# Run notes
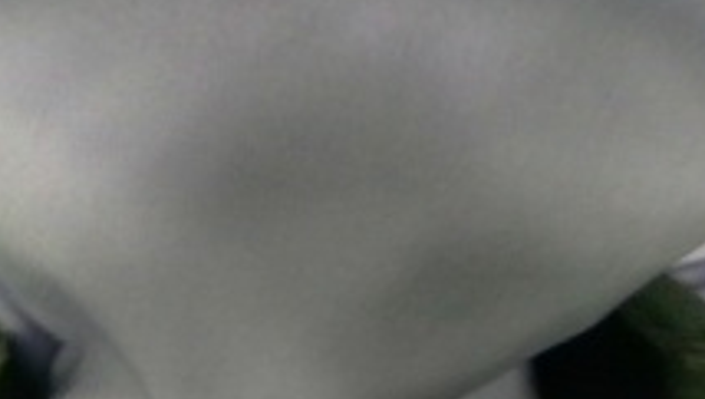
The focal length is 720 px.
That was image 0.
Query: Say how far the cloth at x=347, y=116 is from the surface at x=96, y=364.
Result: 4 cm
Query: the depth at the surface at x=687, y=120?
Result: 8 cm
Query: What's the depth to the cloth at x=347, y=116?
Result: 7 cm
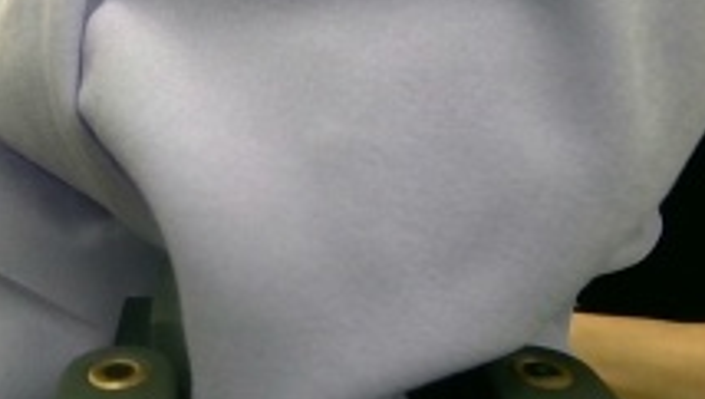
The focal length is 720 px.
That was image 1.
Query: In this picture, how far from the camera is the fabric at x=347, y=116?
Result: 7 cm
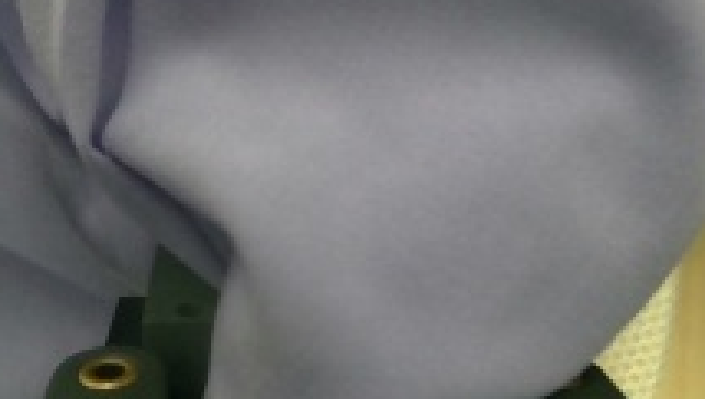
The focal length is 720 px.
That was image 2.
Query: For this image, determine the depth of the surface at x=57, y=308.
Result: 10 cm
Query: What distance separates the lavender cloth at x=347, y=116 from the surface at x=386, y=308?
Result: 2 cm
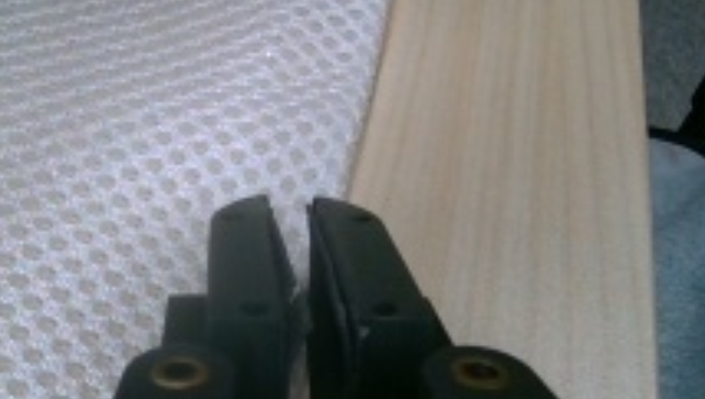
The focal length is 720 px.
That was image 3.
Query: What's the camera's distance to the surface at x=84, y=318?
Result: 9 cm
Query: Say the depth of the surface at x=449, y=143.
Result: 14 cm
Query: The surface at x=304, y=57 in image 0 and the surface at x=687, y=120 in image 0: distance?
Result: 4 cm
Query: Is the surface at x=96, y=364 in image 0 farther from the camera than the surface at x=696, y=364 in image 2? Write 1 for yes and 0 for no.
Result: 0
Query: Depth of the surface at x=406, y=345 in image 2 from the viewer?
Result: 7 cm
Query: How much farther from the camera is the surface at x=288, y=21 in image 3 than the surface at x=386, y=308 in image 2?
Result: 8 cm
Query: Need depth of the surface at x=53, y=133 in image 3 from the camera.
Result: 13 cm
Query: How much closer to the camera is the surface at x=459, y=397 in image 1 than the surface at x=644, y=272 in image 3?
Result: 6 cm
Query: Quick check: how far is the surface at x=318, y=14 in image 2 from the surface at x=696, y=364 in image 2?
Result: 26 cm
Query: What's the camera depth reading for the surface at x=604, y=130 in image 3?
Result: 15 cm
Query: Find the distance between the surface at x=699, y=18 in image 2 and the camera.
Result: 7 cm
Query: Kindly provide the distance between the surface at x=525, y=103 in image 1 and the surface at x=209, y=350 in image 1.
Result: 4 cm
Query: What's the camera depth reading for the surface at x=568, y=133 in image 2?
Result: 7 cm
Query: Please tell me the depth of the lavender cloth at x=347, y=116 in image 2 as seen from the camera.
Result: 7 cm
